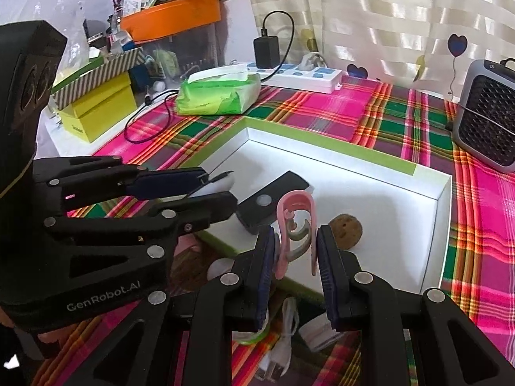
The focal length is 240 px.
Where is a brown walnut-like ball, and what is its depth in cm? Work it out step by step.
Position in the image: (347, 229)
Endpoints: (340, 214), (354, 246)
Size in pixels = √((354 - 340)² + (246 - 214)²) = 35 px
Physical size ≈ 2.7 cm
Distance = focal length · physical size / size in pixels = 240 · 2.7 / 35 = 18.5 cm
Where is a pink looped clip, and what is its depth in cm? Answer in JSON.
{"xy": [296, 227], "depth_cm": 13.5}
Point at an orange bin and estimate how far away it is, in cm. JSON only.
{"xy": [170, 16], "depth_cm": 38.3}
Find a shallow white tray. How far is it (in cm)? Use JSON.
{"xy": [445, 207], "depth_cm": 18.0}
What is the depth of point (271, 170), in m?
0.26
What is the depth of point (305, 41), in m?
0.46
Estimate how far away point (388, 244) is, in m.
0.18
